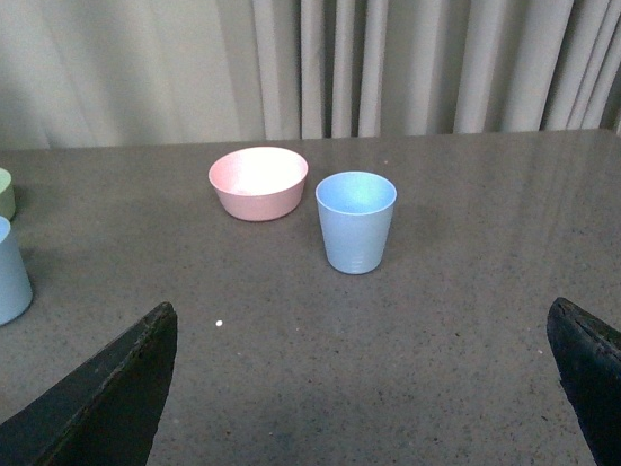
Q: Please estimate how far the blue cup at pixel (357, 200) lies ahead of the gripper tips along its pointing axis.
A: 0.334 metres
